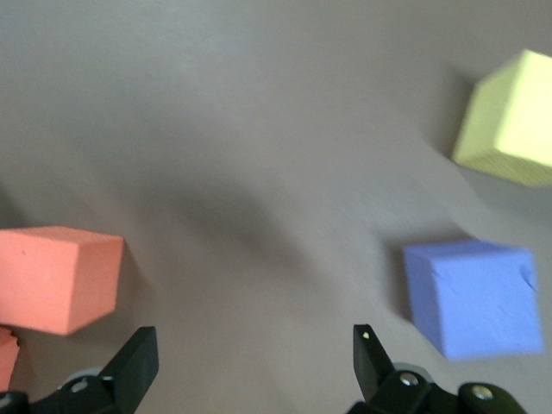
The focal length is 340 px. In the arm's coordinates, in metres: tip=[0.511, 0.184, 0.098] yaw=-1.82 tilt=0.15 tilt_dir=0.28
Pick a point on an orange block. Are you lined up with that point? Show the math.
Orange block: at (58, 271)
Going straight down, the gripper lands at: (273, 284)
Offset right in the picture ≈ -0.135 m
Offset up in the picture ≈ 0.021 m
Picture right, in the arm's axes = (cos(yaw), sin(yaw)) = (cos(-1.82), sin(-1.82)) = (-0.247, -0.969)
Picture up, in the arm's axes = (-sin(yaw), cos(yaw)) = (0.969, -0.247)
Move = offset right * picture right + offset up * picture up = -0.135 * (-0.247, -0.969) + 0.021 * (0.969, -0.247) = (0.054, 0.126) m
Goal = tip + move = (0.511, 0.184) + (0.054, 0.126) = (0.565, 0.310) m
Distance to move = sqrt(0.054^2 + 0.126^2) = 0.137 m
Lined up (within 0.02 m)? 0.137 >= 0.02, so no
